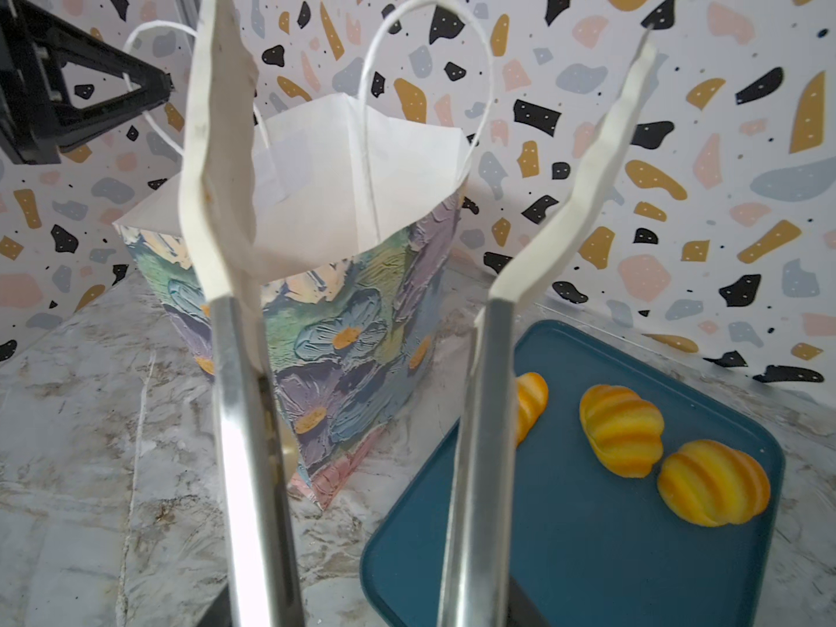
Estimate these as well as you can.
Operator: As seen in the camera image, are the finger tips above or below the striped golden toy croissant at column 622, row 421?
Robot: Below
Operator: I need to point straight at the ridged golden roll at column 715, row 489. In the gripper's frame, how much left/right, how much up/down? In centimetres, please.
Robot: 30.0cm to the right / 16.7cm down
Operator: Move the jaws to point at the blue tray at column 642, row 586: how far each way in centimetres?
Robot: 23.2cm to the right / 23.2cm down
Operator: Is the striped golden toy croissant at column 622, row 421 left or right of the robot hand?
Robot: Right
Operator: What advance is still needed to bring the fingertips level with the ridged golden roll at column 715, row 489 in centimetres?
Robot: Roughly 18.5cm
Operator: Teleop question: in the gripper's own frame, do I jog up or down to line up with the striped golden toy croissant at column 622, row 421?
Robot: Down
